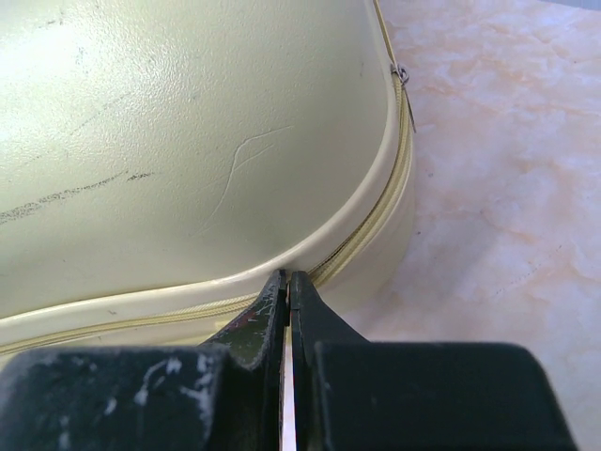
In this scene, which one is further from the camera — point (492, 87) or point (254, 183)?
point (492, 87)

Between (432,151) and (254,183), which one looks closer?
(254,183)

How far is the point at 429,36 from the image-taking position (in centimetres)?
35.7

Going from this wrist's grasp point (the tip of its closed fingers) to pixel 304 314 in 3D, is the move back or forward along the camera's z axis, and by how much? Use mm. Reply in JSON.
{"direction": "back", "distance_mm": 51}

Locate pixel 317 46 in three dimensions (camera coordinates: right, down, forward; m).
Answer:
(0.006, -0.060, 0.120)

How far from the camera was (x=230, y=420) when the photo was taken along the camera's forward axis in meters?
0.03

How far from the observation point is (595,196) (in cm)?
23.9

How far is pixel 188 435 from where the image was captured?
1.16 inches

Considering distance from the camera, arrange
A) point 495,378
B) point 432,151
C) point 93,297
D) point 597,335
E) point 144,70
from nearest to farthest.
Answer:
point 495,378
point 144,70
point 93,297
point 597,335
point 432,151

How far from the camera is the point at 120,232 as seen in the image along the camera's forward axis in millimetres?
124

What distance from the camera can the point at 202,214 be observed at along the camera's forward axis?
126 mm

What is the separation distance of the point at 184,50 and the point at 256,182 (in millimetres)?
47

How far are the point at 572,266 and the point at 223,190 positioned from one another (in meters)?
0.22

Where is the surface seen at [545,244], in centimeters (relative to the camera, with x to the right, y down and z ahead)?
(16.1, 1.1, 23.9)

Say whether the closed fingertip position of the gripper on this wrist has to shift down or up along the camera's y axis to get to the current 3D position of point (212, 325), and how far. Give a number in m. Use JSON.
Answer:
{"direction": "down", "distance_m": 0.020}

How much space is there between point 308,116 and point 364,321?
17.8 centimetres

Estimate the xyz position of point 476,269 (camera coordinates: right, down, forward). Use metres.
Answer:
(0.119, 0.027, 0.248)

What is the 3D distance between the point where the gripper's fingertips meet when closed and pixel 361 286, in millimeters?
55

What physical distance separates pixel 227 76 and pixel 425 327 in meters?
0.20

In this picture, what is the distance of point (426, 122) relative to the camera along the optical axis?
315mm

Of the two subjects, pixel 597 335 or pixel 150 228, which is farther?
pixel 597 335

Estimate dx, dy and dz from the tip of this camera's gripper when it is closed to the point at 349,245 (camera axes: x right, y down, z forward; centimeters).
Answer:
(2.4, -1.3, 0.5)

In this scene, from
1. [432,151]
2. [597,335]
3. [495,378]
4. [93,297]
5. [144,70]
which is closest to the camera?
[495,378]

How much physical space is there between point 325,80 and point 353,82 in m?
0.01

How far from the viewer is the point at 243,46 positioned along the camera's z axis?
11.5cm

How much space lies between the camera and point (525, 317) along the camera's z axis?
0.739ft
